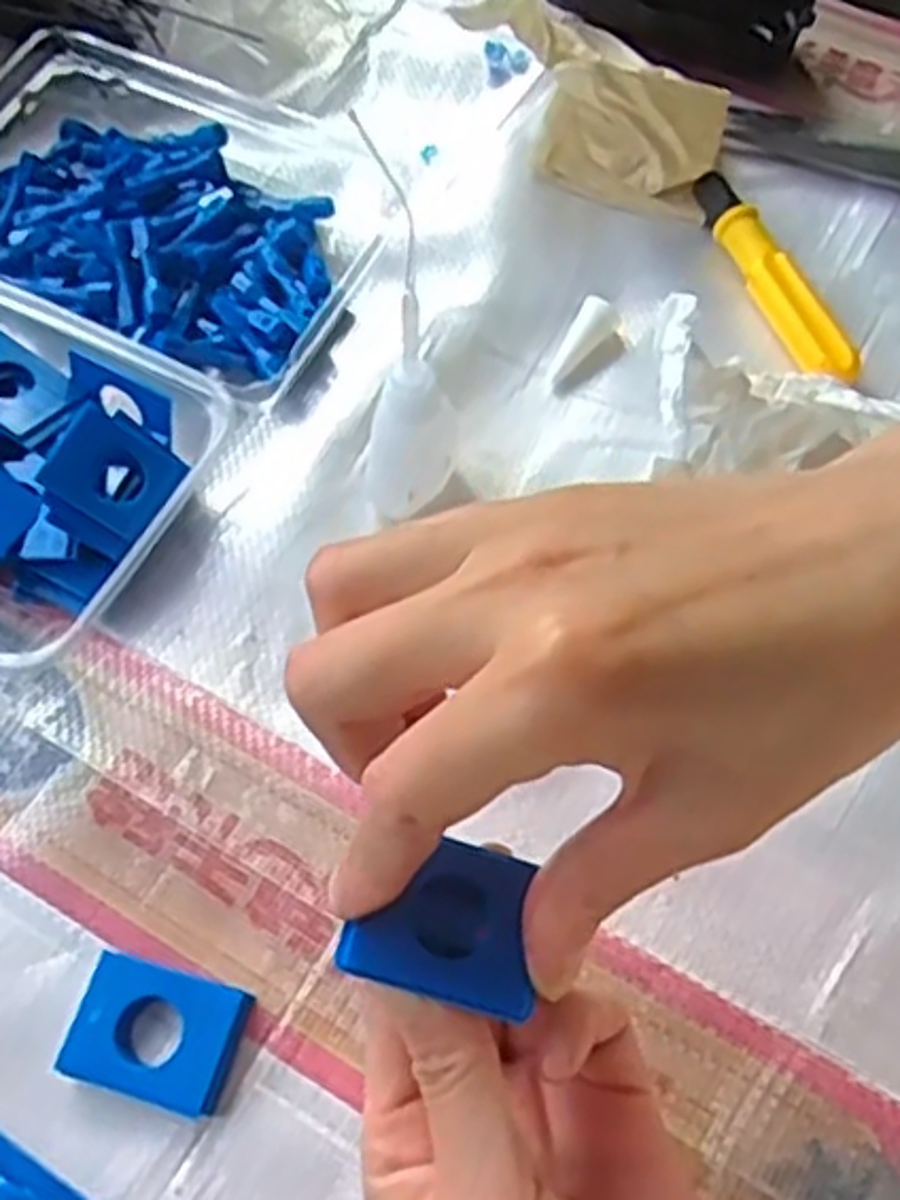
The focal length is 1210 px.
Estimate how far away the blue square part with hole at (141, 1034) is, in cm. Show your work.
Edges: (77, 1006), (236, 1061)
Real size ~ 4.5 cm
Apparent size = sqrt((236 - 77)**2 + (1061 - 1006)**2) = 168 px
Distance from the camera = focal length * real size / apparent size = 1210 * 4.5 / 168 = 32.4 cm
